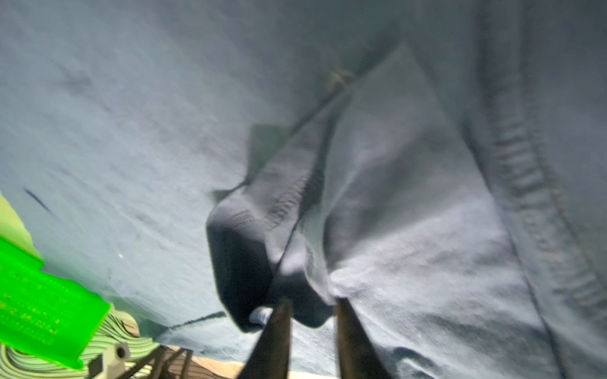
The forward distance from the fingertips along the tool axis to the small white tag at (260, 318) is 2.9 cm.
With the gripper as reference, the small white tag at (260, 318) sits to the left.
